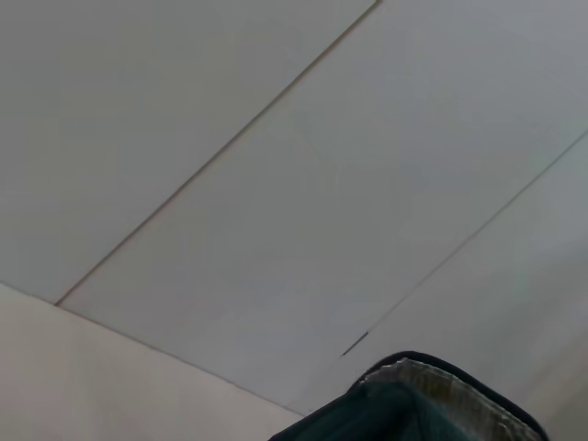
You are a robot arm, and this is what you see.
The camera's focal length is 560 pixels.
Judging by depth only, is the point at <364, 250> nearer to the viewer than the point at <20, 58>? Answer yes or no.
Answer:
no
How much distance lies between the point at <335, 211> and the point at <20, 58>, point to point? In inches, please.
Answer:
around 12.1 inches
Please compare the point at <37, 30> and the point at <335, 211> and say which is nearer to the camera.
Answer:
the point at <37, 30>
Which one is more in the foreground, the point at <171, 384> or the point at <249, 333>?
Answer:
the point at <171, 384>
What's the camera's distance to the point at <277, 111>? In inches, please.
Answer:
around 17.0 inches
